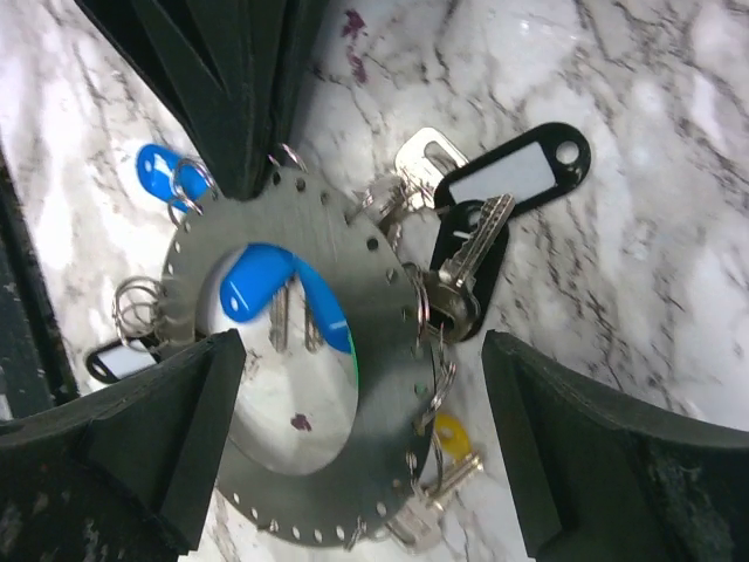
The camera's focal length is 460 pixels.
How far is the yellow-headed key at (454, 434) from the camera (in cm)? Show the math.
Real size ≈ 1.1 cm
Opposite edges: (440, 442), (465, 429)
Size in the image = √((465 - 440)² + (442 - 429)²) = 28 px
Depth = focal length · real size / size in the image = 460 · 1.1 / 28 = 18.1 cm
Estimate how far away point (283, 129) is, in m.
0.150
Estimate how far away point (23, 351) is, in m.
0.264
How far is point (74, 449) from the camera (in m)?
0.070
